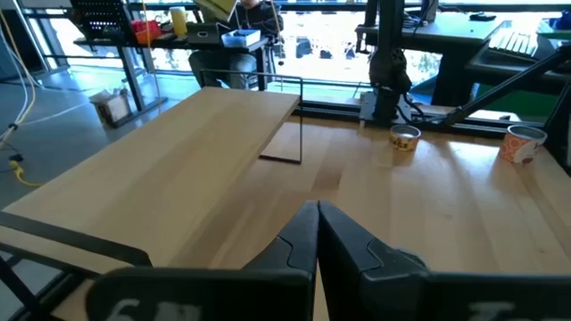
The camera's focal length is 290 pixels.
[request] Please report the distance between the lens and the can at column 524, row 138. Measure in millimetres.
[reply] 562
